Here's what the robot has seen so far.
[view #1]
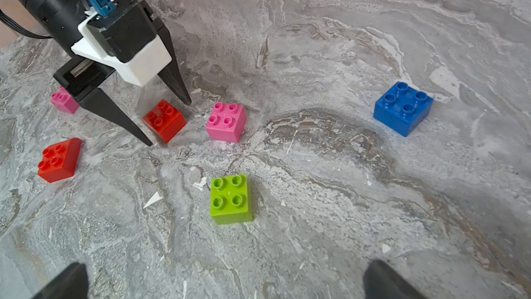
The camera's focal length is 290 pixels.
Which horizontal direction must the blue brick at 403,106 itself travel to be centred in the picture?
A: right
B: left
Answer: B
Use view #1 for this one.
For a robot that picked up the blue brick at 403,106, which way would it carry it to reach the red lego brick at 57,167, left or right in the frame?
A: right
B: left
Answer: B
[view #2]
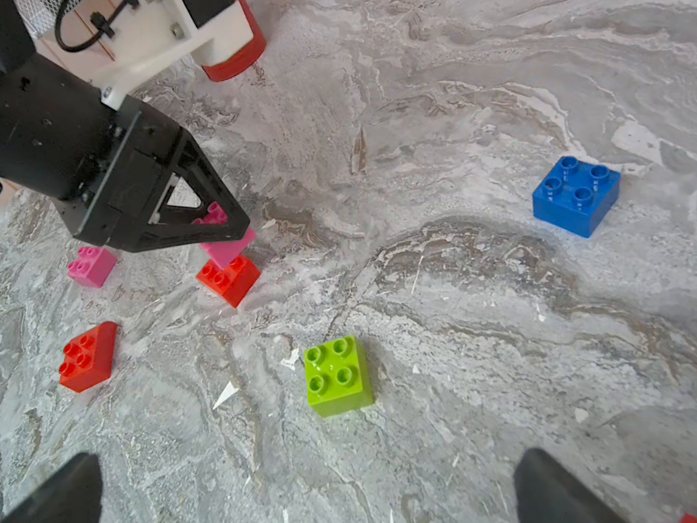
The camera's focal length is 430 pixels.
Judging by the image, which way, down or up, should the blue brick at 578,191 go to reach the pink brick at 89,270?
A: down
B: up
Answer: A
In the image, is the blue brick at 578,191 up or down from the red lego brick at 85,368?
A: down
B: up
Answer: B
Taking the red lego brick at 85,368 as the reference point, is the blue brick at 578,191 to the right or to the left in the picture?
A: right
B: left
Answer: A
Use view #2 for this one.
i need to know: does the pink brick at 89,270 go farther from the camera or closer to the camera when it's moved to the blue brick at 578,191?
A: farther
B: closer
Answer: B
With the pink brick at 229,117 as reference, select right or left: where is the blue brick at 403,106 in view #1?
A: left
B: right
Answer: B
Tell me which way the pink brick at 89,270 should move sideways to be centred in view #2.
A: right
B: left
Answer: A
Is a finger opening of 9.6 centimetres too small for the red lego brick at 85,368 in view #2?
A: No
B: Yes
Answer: A
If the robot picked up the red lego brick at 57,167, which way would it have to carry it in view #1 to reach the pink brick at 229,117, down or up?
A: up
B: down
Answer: A
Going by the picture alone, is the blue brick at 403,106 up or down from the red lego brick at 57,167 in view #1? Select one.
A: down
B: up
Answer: B
